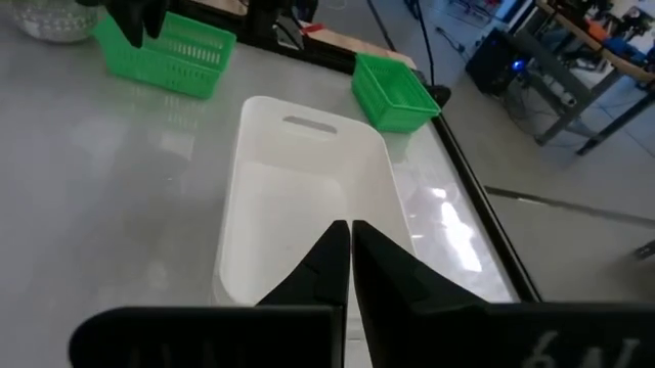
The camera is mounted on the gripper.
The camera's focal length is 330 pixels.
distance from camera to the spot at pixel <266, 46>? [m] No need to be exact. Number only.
0.62
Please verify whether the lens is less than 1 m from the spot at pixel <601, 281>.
No.
